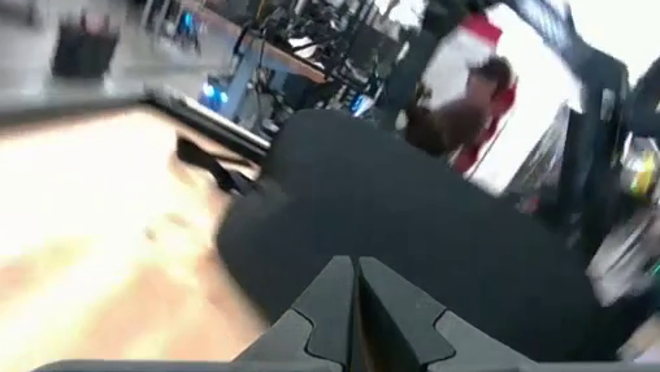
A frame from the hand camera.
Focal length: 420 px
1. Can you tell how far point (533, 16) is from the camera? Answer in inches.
Point (533, 16) sits about 23 inches away.
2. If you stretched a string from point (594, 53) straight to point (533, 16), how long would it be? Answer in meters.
I'd say 0.10 meters.
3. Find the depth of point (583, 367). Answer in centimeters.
Point (583, 367) sits about 4 centimeters away.
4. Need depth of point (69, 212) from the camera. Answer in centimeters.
Close to 35 centimeters.
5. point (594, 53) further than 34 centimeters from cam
Yes
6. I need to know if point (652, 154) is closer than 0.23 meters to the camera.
No
